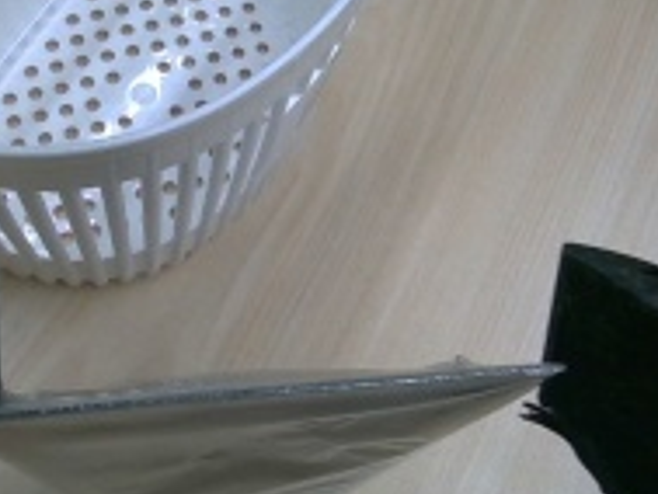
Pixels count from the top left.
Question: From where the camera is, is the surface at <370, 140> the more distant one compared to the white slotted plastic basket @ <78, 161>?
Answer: Yes.

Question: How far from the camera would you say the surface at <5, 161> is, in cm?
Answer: 12.3cm.

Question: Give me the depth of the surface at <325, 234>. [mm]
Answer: 238mm.

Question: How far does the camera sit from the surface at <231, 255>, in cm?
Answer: 22.9cm.

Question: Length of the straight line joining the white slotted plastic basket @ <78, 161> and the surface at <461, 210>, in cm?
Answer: 14.9cm.

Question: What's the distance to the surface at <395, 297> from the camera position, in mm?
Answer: 235mm.

